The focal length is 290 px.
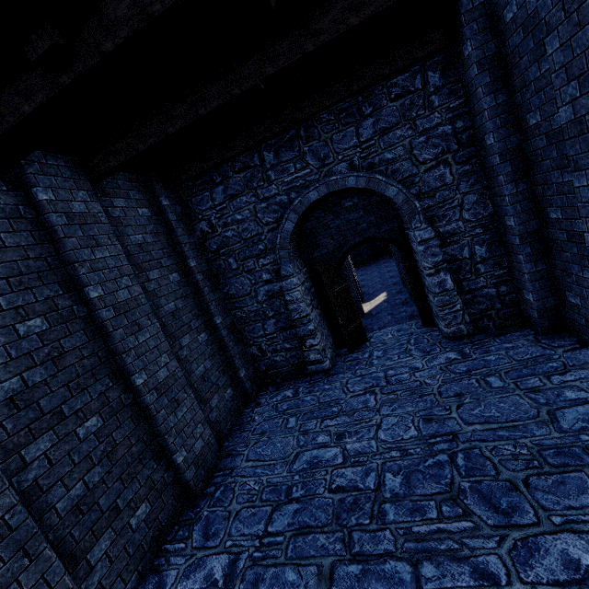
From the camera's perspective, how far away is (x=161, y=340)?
5328mm

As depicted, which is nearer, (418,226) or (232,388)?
(418,226)

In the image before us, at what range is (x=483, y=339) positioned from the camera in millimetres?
6395

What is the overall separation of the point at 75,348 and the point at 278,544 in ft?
12.3

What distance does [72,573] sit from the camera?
10.9 feet

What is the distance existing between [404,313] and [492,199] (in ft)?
14.7

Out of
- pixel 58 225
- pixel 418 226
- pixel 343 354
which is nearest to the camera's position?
pixel 58 225

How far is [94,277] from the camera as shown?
14.7 feet

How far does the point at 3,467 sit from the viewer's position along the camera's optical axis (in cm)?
306

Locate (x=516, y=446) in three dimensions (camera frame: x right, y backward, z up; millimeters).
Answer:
(2851, -3777, -1954)

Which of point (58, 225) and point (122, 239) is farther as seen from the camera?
point (122, 239)

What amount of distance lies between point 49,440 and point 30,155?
3.83 meters

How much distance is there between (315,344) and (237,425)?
8.52 feet

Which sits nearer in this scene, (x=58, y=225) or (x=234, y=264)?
(x=58, y=225)

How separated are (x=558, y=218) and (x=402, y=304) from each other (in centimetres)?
592

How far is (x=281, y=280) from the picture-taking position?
727 centimetres

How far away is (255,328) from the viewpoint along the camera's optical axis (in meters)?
7.77

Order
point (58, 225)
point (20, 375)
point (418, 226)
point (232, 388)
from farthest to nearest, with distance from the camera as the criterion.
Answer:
point (232, 388), point (418, 226), point (58, 225), point (20, 375)

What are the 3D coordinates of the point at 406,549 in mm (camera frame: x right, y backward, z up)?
(1194, -3145, -2727)

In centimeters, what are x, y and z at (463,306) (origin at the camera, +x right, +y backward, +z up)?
(365, -637, -27)

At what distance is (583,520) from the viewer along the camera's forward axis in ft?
9.25

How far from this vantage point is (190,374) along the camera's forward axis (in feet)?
19.9

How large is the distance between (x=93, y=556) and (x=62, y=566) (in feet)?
1.69
